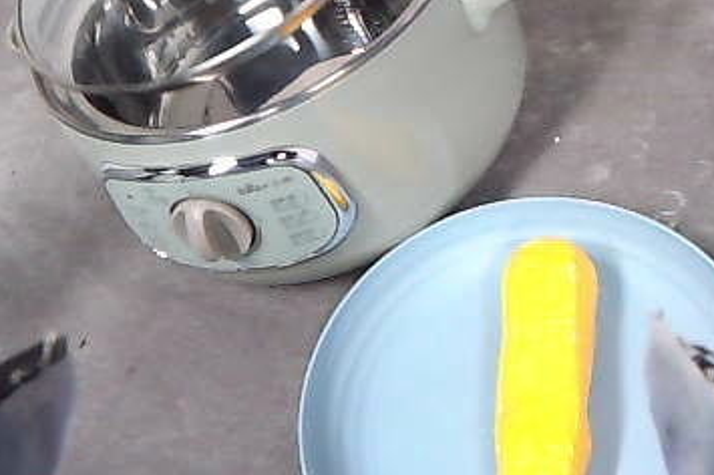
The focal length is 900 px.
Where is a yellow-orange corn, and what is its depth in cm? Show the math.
Pixel: (548, 389)
Endpoints: (497, 393), (588, 397)
Span in the image = sqrt((588 - 497)**2 + (397 - 393)**2) = 91 px
Real span ~ 3.6 cm
Distance from the camera = focal length * real span / span in the image = 900 * 3.6 / 91 = 35.6 cm
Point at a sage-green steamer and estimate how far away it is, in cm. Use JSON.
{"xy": [371, 107], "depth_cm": 39.1}
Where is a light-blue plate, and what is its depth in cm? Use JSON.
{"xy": [391, 449], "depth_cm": 40.5}
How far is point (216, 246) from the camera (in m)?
0.415
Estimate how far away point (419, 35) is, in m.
0.389
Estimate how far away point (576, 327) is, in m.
0.376
